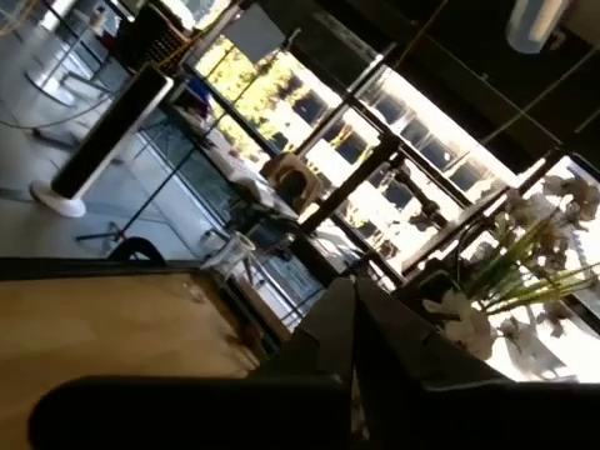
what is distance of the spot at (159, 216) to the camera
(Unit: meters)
3.1 metres
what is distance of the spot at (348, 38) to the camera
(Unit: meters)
3.5 metres
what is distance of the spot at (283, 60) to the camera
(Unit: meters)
3.7 metres
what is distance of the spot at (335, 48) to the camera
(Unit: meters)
3.6 metres
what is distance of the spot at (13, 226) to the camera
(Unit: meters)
1.8 metres
